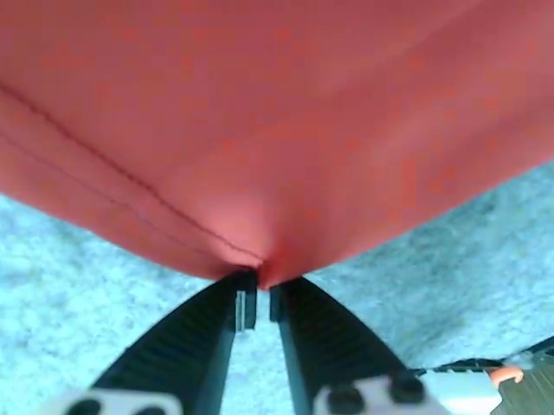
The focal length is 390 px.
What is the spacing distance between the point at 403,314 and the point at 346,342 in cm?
10.3

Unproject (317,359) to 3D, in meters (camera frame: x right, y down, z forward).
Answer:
(0.011, 0.034, 0.085)

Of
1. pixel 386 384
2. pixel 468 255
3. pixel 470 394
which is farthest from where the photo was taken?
pixel 470 394

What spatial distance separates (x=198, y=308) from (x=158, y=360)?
2.0 centimetres

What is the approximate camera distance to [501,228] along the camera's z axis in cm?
14.6

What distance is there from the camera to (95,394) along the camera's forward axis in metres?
0.075

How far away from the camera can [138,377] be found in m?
0.082

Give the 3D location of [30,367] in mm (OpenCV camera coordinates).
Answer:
(-94, 64, 155)

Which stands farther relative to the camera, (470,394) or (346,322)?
(470,394)

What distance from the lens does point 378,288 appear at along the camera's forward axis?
0.527 feet

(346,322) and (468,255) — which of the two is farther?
(468,255)

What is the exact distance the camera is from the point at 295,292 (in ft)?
0.371

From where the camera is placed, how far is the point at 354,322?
0.320 feet

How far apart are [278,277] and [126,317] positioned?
0.192 ft

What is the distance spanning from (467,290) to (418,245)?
5.1 centimetres

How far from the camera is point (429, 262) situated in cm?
15.4

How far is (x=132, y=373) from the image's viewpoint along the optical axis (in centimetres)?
8.3

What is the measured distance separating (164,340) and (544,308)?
206mm

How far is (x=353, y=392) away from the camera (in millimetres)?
75

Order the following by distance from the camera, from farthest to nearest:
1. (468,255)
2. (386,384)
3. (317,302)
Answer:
(468,255) → (317,302) → (386,384)

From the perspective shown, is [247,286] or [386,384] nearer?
[386,384]

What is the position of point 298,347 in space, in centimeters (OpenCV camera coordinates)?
(0.7, 3.3, 8.9)

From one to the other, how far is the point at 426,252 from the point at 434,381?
0.351 ft
